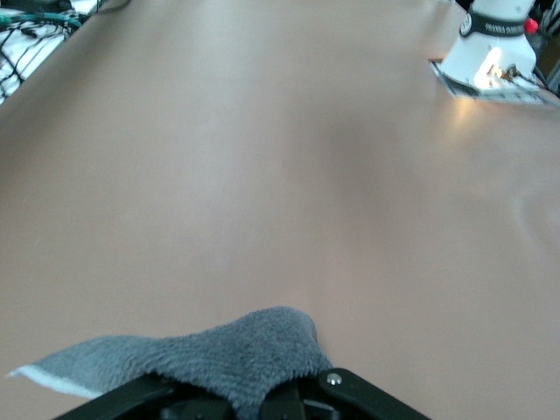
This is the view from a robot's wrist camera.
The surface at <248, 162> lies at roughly 54 centimetres from the camera.
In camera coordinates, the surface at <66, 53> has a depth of 74 centimetres.
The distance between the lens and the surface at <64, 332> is 35 centimetres.
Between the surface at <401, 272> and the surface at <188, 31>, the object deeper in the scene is the surface at <188, 31>.
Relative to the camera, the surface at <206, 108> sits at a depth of 63 centimetres.
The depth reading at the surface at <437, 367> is 35 centimetres.
